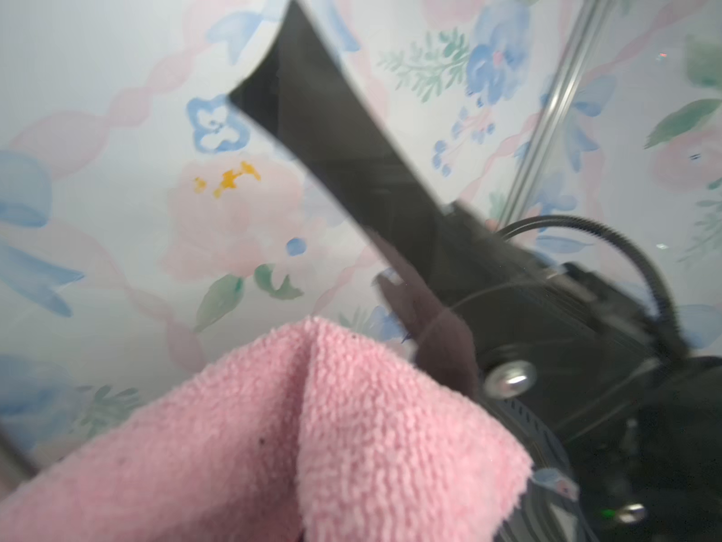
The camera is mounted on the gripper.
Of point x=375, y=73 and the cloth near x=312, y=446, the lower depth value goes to the cloth near x=312, y=446.
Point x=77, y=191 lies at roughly 30 cm from the camera.
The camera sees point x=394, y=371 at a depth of 7 cm.
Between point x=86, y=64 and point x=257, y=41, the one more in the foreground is point x=86, y=64.
